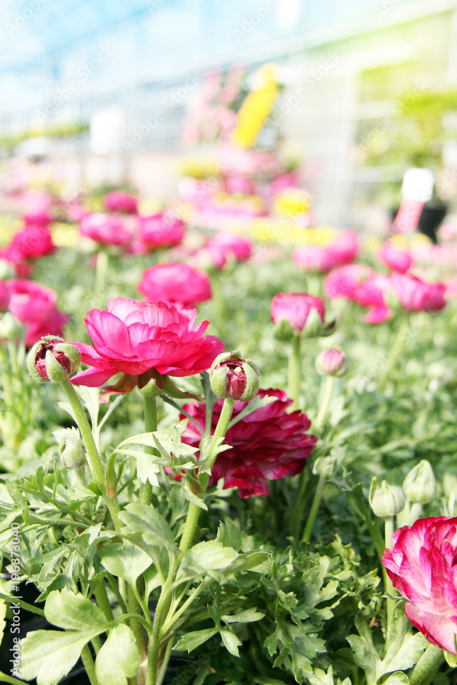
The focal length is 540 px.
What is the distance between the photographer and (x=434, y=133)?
4.41 meters

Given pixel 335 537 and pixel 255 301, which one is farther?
pixel 255 301

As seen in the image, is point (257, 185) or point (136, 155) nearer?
point (257, 185)

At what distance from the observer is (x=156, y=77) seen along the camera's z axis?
10547 mm

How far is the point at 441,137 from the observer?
448 centimetres

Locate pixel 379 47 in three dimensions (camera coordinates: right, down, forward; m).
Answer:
(1.78, -3.49, 6.39)

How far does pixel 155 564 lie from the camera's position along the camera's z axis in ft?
1.25

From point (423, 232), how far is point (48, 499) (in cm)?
429

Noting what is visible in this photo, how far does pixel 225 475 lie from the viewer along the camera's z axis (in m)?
0.46

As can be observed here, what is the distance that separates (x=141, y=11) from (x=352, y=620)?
11.4 metres

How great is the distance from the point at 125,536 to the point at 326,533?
33 centimetres

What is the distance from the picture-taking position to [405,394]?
3.08ft

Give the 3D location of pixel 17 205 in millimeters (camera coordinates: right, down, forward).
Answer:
(-2263, -1473, 5793)

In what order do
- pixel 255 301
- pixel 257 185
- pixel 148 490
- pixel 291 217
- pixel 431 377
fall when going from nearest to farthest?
pixel 148 490 < pixel 431 377 < pixel 255 301 < pixel 291 217 < pixel 257 185

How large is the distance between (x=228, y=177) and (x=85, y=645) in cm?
508

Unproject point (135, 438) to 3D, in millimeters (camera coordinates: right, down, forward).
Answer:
(-69, 71, 398)

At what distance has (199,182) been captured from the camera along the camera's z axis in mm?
6020

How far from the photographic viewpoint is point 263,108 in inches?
205

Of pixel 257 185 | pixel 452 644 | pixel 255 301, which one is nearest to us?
pixel 452 644

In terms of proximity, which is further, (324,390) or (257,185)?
(257,185)

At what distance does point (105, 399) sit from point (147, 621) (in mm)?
170

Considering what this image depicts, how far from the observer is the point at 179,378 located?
56cm

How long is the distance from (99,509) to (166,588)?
0.12 metres
